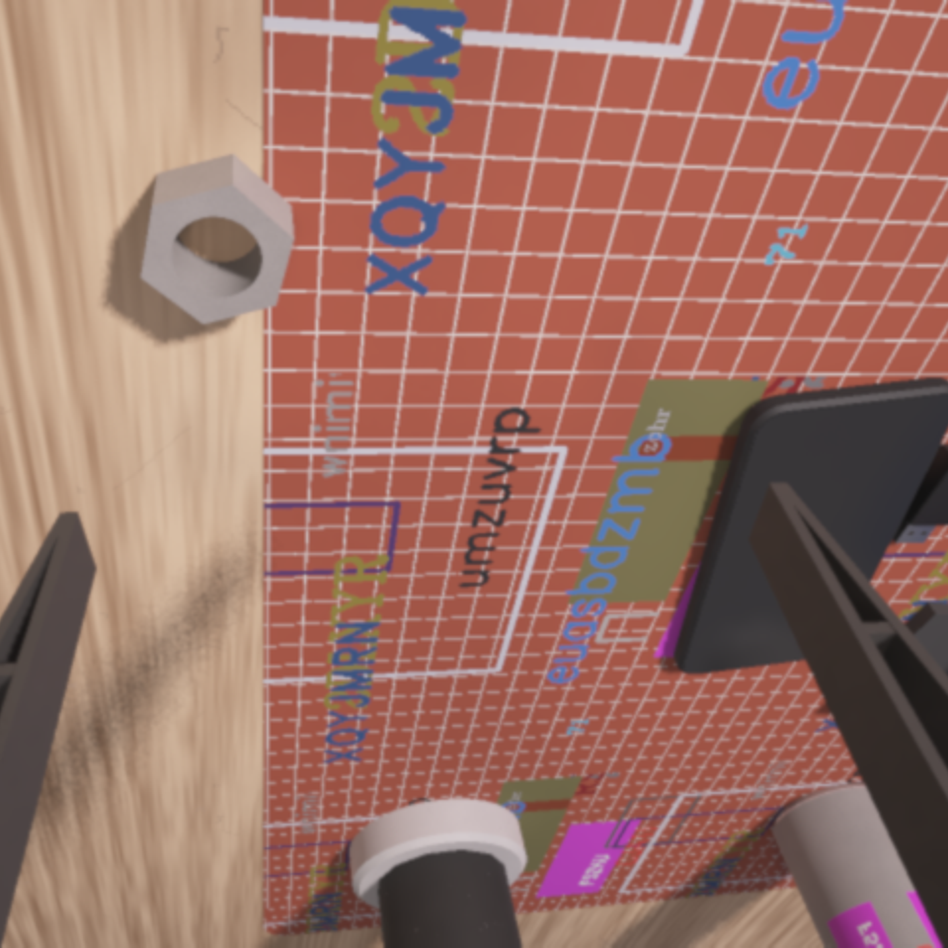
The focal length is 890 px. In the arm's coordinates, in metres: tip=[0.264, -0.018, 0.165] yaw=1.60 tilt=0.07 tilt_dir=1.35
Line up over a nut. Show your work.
Nut: pixel (206, 277)
Spot straight below the gripper: (357, 193)
Offset right in the picture ≈ -0.038 m
Offset up in the picture ≈ -0.016 m
Picture right, in the arm's axes = (cos(yaw), sin(yaw)) = (cos(1.60), sin(1.60)) = (-0.029, 1.000)
Picture up, in the arm's axes = (-sin(yaw), cos(yaw)) = (-1.000, -0.029)
Move = offset right × picture right + offset up × picture up = -0.038 × (-0.029, 1.000) + (-0.016) × (-1.000, -0.029) = (0.017, -0.038) m
Target = tip + move = (0.264, -0.018) + (0.017, -0.038) = (0.281, -0.056) m
Distance to move = √(0.017² + (-0.038)²) = 0.042 m
Already lined up (within 0.02 m)? 0.042 ≥ 0.02, so no
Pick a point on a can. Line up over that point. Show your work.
Can: pixel (850, 871)
Spot straight below the gripper: (357, 193)
Offset right in the picture ≈ 0.236 m
Offset up in the picture ≈ -0.355 m
Picture right, in the arm's axes = (cos(yaw), sin(yaw)) = (cos(1.60), sin(1.60)) = (-0.029, 1.000)
Picture up, in the arm's axes = (-sin(yaw), cos(yaw)) = (-1.000, -0.029)
Move = offset right × picture right + offset up × picture up = 0.236 × (-0.029, 1.000) + (-0.355) × (-1.000, -0.029) = (0.348, 0.246) m
Target = tip + move = (0.264, -0.018) + (0.348, 0.246) = (0.612, 0.228) m
Distance to move = √(0.348² + 0.246²) = 0.426 m
Already lined up (within 0.02 m)? 0.426 ≥ 0.02, so no
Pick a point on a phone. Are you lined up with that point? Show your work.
Phone: pixel (838, 474)
Spot straight below the gripper: (357, 193)
Offset right in the picture ≈ 0.158 m
Offset up in the picture ≈ -0.106 m
Picture right, in the arm's axes = (cos(yaw), sin(yaw)) = (cos(1.60), sin(1.60)) = (-0.029, 1.000)
Picture up, in the arm's axes = (-sin(yaw), cos(yaw)) = (-1.000, -0.029)
Move = offset right × picture right + offset up × picture up = 0.158 × (-0.029, 1.000) + (-0.106) × (-1.000, -0.029) = (0.101, 0.161) m
Target = tip + move = (0.264, -0.018) + (0.101, 0.161) = (0.365, 0.143) m
Distance to move = √(0.101² + 0.161²) = 0.190 m
Lined up (within 0.02 m)? 0.190 ≥ 0.02, so no
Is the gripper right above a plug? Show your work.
Plug: pixel (945, 488)
Spot straight below the gripper: (357, 193)
Offset right in the picture ≈ 0.200 m
Offset up in the picture ≈ -0.115 m
Picture right, in the arm's axes = (cos(yaw), sin(yaw)) = (cos(1.60), sin(1.60)) = (-0.029, 1.000)
Picture up, in the arm's axes = (-sin(yaw), cos(yaw)) = (-1.000, -0.029)
Move = offset right × picture right + offset up × picture up = 0.200 × (-0.029, 1.000) + (-0.115) × (-1.000, -0.029) = (0.109, 0.203) m
Target = tip + move = (0.264, -0.018) + (0.109, 0.203) = (0.373, 0.185) m
Distance to move = √(0.109² + 0.203²) = 0.230 m
Lined up (within 0.02 m)? 0.230 ≥ 0.02, so no
